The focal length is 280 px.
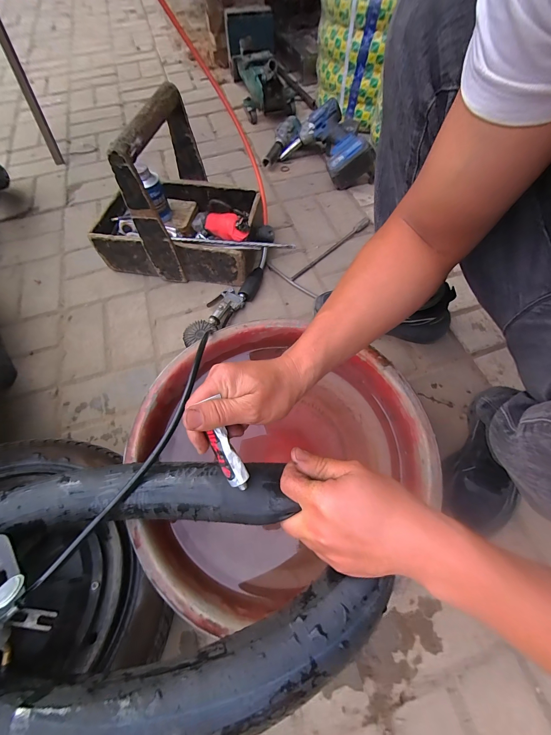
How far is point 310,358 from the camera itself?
0.912ft

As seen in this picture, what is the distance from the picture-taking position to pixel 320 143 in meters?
0.865

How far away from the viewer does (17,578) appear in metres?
0.236

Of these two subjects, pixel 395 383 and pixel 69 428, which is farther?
pixel 69 428

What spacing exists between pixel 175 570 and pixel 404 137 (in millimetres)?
547

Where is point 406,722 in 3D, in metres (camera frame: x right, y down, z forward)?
(0.163, 0.442, 0.354)

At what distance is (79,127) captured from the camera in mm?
976

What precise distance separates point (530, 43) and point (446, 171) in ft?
0.255

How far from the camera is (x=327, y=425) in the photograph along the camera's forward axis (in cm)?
49.2

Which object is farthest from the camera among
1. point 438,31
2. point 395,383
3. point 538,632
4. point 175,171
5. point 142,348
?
point 175,171

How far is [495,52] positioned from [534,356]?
0.281 meters

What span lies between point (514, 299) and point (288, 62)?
4.645 feet

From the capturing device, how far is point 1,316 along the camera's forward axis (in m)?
0.640

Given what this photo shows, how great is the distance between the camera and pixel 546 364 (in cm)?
29.7

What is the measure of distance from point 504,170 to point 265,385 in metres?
0.247

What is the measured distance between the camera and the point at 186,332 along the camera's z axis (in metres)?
0.577

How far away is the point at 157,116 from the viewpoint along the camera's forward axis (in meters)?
0.504

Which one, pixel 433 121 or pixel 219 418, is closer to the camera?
pixel 219 418

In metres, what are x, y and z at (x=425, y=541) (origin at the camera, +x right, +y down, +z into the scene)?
(0.108, 0.125, 0.205)

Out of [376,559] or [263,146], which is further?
[263,146]

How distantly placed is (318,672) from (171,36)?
2.010 meters

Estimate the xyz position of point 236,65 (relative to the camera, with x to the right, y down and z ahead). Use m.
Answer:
(-0.145, -1.117, 1.054)

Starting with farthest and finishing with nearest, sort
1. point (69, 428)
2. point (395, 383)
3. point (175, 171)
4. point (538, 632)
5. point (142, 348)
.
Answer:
point (175, 171), point (142, 348), point (69, 428), point (395, 383), point (538, 632)
